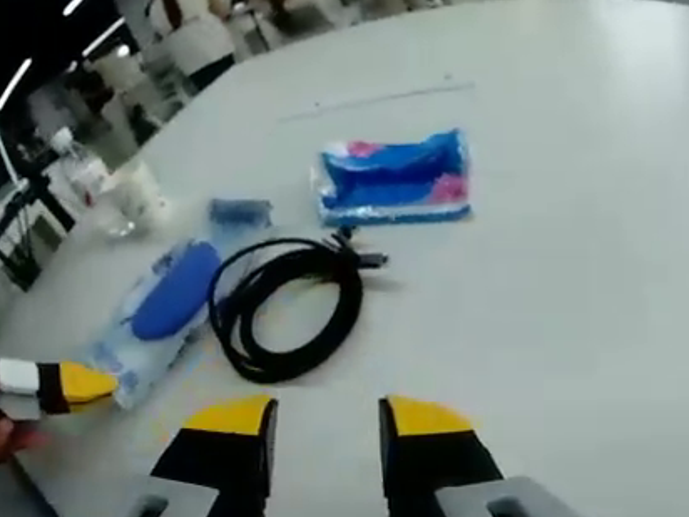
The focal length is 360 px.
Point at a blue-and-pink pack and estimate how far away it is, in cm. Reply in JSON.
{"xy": [395, 178], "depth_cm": 28.4}
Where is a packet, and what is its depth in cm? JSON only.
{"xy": [163, 310], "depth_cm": 28.3}
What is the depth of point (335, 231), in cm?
29.0
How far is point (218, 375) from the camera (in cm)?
22.7
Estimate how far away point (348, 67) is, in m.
0.60
